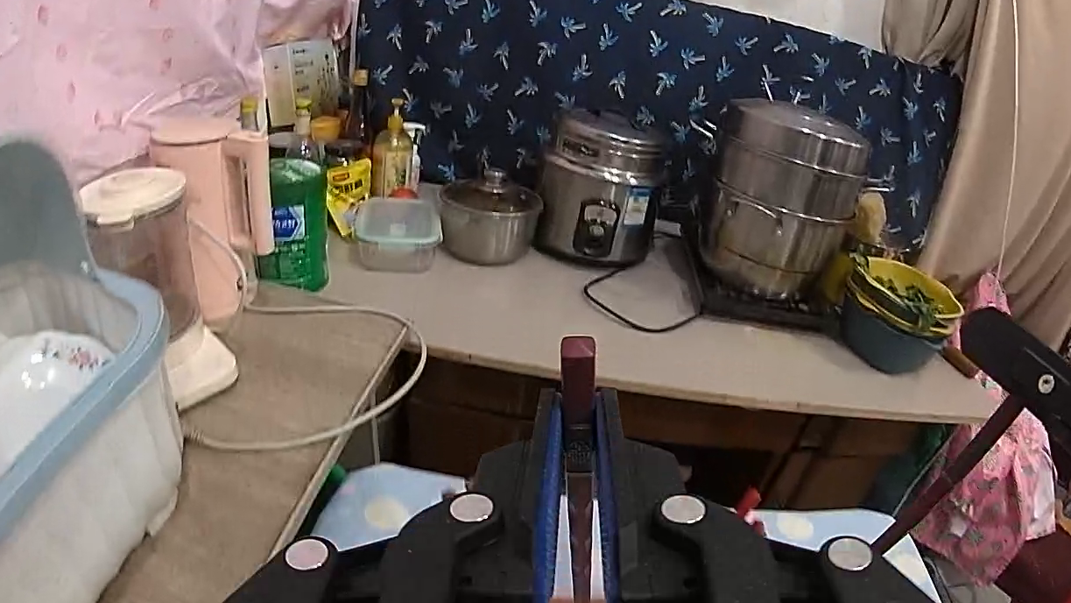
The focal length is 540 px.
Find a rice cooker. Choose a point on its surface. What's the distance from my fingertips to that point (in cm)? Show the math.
Where the fingertips would meet: at (577, 403), depth ≈ 13.1 cm
Rice cooker: at (602, 174), depth ≈ 92.6 cm
Ahead = object depth − fingertip depth = 92.6 − 13.1 = 79.5 cm
Right of the fingertips ≈ 4.3 cm
Down from the fingertips ≈ -18.7 cm
Distance = √(ahead² + right² + down²) = √(79.5² + 4.3² + (-18.7)²) = 81.8 cm
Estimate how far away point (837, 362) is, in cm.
84.9
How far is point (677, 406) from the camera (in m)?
0.85
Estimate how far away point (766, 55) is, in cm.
107.0
